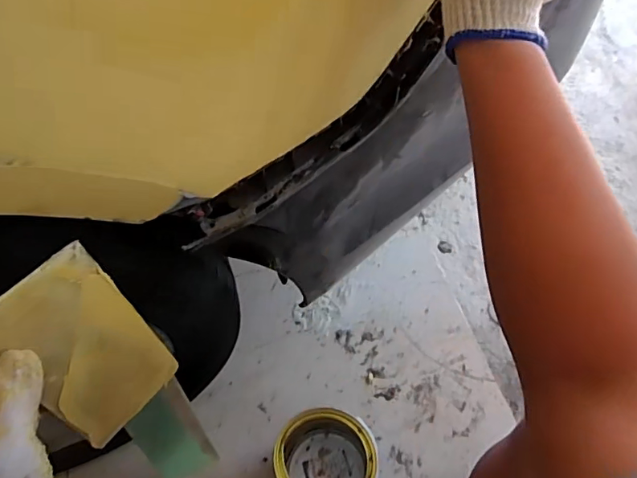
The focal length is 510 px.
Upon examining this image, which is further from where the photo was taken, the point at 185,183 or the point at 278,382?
the point at 278,382

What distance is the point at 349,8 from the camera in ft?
1.319

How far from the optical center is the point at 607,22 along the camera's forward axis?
1543mm

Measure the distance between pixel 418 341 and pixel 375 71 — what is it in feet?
2.241

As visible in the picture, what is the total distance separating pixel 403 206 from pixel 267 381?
1.653ft

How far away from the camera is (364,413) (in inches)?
36.92

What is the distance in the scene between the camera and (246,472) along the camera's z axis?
88.1cm

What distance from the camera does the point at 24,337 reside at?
1.052 feet

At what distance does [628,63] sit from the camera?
1.456m

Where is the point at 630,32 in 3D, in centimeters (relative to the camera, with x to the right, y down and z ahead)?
(92.6, -61.1, 150.0)

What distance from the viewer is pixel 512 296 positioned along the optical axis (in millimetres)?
332

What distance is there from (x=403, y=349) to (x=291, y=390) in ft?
0.773

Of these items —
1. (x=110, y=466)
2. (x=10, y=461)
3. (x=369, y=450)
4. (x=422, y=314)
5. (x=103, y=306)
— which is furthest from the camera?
(x=422, y=314)

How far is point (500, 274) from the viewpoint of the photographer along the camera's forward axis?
0.339 m

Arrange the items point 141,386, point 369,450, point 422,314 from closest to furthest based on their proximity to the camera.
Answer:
1. point 141,386
2. point 369,450
3. point 422,314

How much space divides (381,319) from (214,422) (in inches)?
15.12

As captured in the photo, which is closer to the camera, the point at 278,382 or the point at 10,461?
the point at 10,461

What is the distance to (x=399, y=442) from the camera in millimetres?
912

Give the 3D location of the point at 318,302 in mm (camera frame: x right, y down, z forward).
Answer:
(0, 134, 1064)

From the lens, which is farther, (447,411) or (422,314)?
(422,314)

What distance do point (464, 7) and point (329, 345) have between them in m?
0.782

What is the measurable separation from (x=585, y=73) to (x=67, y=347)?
5.028 feet

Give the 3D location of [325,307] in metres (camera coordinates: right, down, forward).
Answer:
(0.015, 0.143, 1.056)
